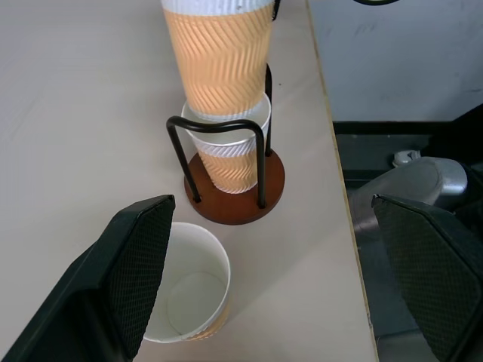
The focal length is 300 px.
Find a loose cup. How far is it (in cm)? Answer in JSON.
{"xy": [187, 292], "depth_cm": 25.0}
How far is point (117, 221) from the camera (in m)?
0.076
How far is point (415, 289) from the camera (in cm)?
7.9
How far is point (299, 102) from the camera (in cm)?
35.4
